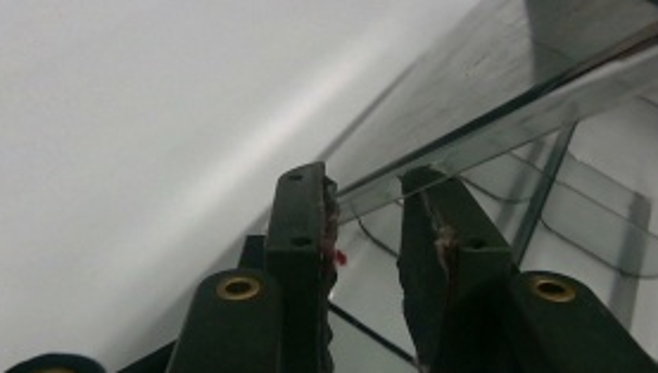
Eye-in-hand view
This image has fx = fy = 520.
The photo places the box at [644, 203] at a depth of 10 inches.
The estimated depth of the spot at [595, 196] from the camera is 10 inches.
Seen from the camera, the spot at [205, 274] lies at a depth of 7 inches.
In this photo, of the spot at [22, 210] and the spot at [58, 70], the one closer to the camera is the spot at [22, 210].
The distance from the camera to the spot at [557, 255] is 9 inches.
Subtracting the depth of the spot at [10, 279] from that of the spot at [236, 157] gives 2 inches.
